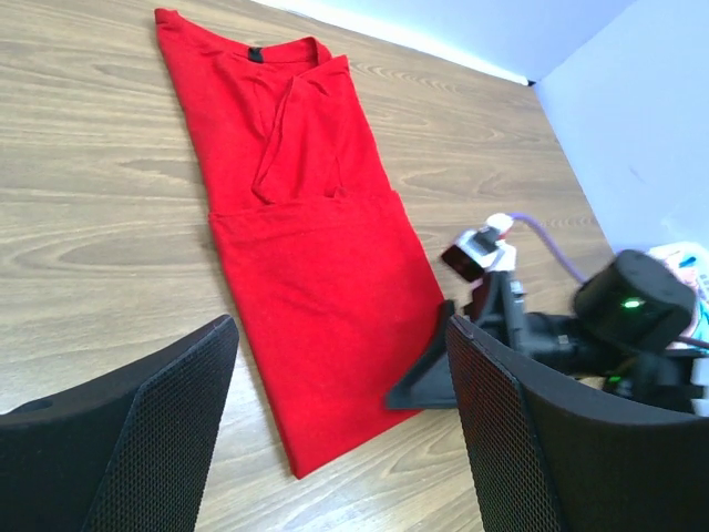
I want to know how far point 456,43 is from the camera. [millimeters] 706 millimeters
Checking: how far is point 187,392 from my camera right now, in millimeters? 108 millimeters
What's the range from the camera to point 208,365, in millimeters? 123 millimeters
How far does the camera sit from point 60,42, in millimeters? 347 millimeters
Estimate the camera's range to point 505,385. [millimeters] 93 millimeters
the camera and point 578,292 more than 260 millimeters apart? Yes
